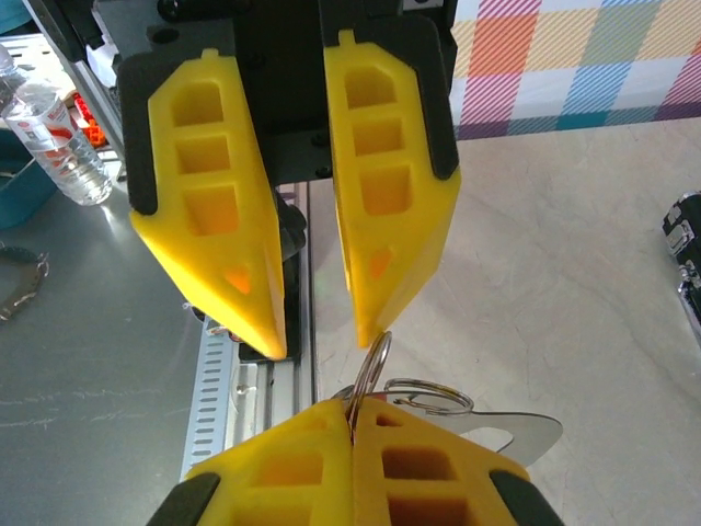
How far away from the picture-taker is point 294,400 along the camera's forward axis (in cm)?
45.5

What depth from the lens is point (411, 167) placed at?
90 millimetres

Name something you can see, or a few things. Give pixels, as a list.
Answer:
- keys (516, 433)

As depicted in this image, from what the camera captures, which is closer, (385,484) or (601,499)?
(385,484)

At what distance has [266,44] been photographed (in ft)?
0.371

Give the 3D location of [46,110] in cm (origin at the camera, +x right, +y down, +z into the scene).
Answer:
(-38.2, -19.7, 54.5)

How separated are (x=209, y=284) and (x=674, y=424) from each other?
0.501 m

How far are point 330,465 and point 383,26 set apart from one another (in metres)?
0.092

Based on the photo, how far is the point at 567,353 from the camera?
466mm

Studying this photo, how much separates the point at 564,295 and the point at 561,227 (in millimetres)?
111

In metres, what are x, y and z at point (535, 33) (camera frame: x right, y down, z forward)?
(0.277, -0.338, 0.623)

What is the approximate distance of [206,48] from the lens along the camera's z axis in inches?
3.93

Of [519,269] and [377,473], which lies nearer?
[377,473]

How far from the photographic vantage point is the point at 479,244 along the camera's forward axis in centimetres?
56.5

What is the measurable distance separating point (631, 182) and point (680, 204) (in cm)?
11.8

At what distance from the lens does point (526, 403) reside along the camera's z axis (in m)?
0.436

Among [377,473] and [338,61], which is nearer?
[377,473]

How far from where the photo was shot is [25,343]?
51.8cm
